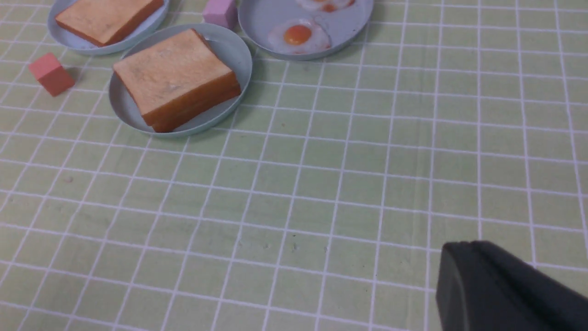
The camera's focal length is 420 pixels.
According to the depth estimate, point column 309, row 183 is 45.9 cm from the camera.
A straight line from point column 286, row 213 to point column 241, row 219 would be 4.9 cm long.
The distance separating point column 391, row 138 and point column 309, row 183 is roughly 10.9 cm.
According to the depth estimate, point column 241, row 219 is 44.6 cm from the camera.
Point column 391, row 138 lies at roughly 47.6 cm from the camera.
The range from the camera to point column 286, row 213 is 44.3 cm.
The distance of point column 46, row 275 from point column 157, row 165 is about 16.1 cm.
